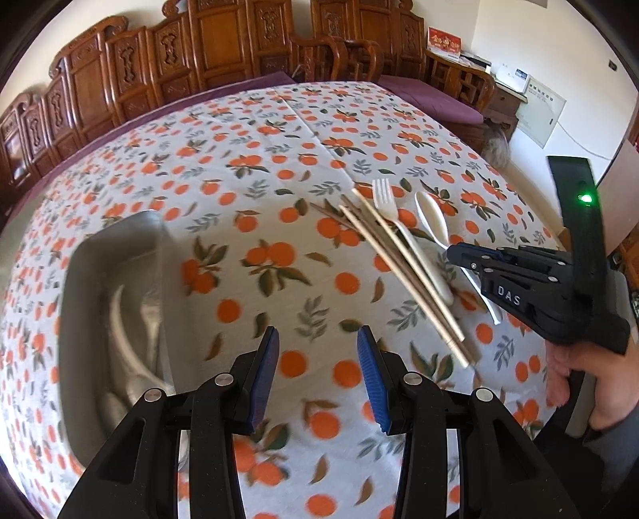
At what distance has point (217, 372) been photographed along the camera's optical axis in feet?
0.531

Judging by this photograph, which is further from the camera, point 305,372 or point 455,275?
point 455,275

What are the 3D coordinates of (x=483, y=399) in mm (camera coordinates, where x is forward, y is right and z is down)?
(61, 55, 43)

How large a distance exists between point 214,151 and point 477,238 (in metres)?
0.374

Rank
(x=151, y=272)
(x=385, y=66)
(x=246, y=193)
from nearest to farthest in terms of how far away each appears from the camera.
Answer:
(x=151, y=272)
(x=246, y=193)
(x=385, y=66)

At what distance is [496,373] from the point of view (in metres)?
0.162

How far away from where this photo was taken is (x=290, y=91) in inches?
18.29

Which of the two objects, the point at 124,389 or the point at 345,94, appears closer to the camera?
the point at 124,389

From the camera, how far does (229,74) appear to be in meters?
0.815

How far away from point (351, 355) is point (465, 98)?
139.7 cm

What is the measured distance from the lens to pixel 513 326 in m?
0.185

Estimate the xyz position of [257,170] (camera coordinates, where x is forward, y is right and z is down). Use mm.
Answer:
(284, -77, -127)

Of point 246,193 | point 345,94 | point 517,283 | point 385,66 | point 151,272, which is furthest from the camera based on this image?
point 385,66

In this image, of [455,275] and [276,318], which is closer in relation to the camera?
[276,318]

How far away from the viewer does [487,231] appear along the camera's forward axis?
249mm

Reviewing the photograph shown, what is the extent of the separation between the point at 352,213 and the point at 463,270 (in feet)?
0.416

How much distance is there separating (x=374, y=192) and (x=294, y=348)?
18.6 centimetres

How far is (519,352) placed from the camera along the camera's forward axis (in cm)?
17.1

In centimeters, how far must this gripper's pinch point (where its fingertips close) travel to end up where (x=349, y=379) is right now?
5.9

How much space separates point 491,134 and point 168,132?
1.719 meters

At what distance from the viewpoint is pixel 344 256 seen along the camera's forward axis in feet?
0.721

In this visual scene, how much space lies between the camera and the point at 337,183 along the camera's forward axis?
274mm

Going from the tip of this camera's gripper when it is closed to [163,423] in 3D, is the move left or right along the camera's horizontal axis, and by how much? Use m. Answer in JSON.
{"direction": "left", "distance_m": 0.049}

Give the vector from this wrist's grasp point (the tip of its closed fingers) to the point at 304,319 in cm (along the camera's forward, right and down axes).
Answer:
(5.7, -1.1, 0.3)

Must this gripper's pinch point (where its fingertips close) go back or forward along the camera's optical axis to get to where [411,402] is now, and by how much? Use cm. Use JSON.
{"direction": "back", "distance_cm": 6.1}

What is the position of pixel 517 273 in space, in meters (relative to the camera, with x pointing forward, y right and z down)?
(0.131, 0.139, 0.001)

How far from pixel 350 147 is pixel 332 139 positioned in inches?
1.36
